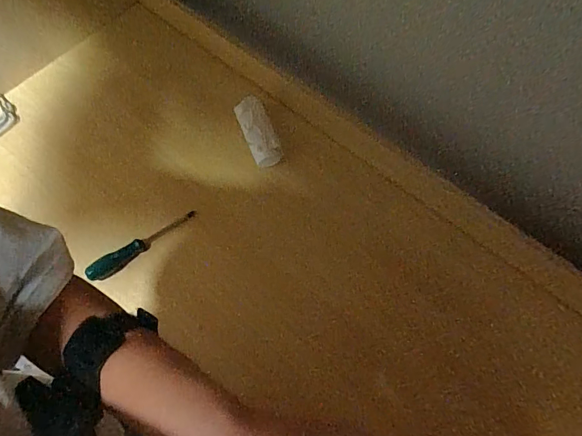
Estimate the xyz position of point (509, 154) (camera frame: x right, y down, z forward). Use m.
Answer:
(0.310, -0.091, 0.614)

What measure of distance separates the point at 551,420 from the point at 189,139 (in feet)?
2.37

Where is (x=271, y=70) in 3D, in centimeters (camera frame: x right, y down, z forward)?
(-4.1, -28.6, 76.8)

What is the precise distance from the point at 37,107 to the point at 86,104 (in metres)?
0.10

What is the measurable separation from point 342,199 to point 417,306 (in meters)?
0.22

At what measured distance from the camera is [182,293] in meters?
0.65

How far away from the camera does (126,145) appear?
724 mm

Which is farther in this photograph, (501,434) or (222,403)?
(501,434)

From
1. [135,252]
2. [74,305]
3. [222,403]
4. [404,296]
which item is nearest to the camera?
[222,403]

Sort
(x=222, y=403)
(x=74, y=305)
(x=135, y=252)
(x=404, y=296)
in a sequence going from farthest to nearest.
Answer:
(x=404, y=296), (x=135, y=252), (x=74, y=305), (x=222, y=403)

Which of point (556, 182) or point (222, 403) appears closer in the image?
point (222, 403)

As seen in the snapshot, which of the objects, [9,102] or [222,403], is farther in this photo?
[9,102]

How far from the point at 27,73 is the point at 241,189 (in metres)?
0.54

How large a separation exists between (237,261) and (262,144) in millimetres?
210

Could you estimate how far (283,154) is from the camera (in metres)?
0.70

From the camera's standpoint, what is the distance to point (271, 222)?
667 mm

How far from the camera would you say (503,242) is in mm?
660

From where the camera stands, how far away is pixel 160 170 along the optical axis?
699 millimetres

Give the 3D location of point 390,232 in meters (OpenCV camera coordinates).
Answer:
(0.161, 0.023, 0.684)

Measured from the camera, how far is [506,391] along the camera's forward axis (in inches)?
25.76

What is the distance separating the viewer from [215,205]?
0.68 metres

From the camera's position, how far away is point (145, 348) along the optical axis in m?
0.28

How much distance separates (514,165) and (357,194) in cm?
22.5
